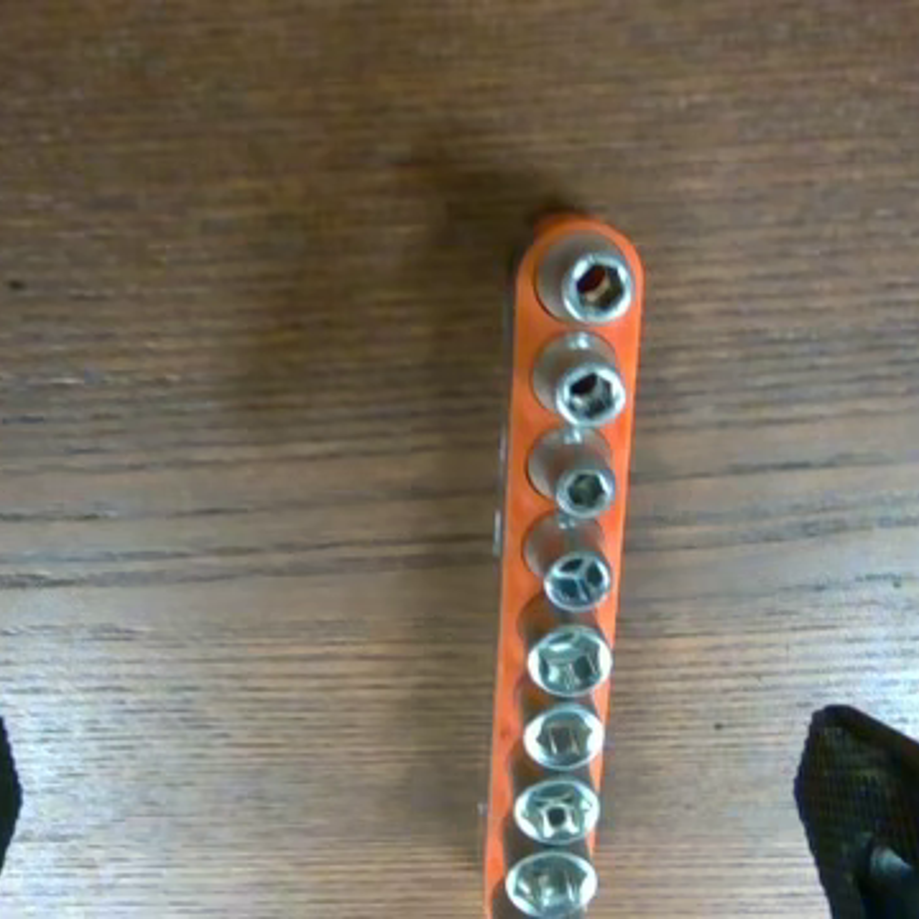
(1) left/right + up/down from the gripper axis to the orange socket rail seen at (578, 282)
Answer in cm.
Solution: right: 2.1 cm, up: 4.7 cm
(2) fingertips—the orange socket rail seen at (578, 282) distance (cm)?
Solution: approx. 6.0 cm
